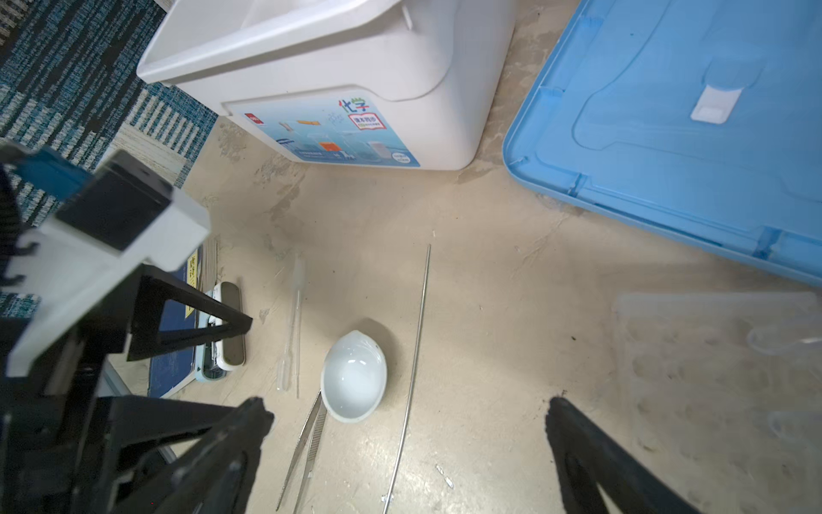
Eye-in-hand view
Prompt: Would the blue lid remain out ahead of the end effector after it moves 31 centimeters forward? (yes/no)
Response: No.

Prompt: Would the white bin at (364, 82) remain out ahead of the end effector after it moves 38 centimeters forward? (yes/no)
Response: No.

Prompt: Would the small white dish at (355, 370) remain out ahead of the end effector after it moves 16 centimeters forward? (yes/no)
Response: No.

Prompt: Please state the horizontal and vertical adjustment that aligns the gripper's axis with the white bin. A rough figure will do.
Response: Left: 3 centimeters; up: 10 centimeters.

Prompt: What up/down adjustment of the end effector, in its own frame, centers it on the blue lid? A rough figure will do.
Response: Up: 11 centimeters.

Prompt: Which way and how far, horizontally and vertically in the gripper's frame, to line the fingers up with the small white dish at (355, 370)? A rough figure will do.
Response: Left: 4 centimeters; down: 11 centimeters.

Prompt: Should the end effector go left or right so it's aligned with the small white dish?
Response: Left.

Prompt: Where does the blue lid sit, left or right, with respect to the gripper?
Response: Right.

